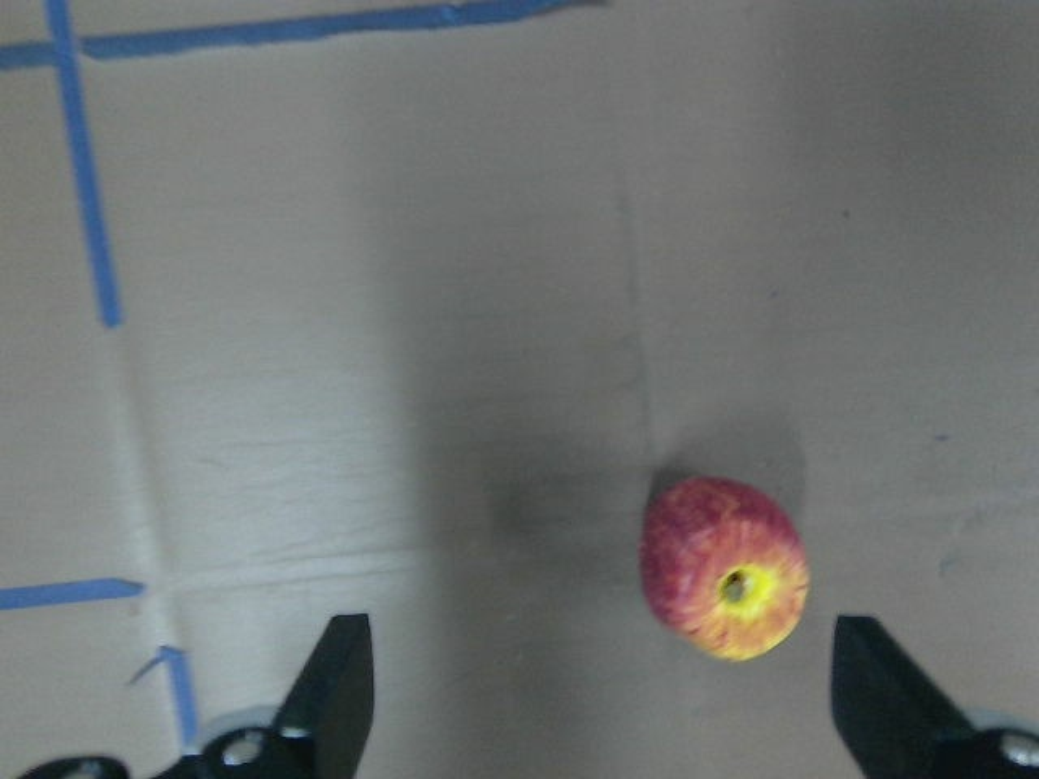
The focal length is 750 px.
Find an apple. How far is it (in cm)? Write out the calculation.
Position in the image: (723, 567)
Edge pixels: (724, 479), (724, 658)
Size in pixels = 658 - 479 = 179 px
Real size ≈ 6.9 cm
Depth = focal length * real size / size in pixels = 750 * 6.9 / 179 = 28.9 cm
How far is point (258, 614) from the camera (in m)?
0.34
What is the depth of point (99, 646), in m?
0.34
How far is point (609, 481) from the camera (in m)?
0.34
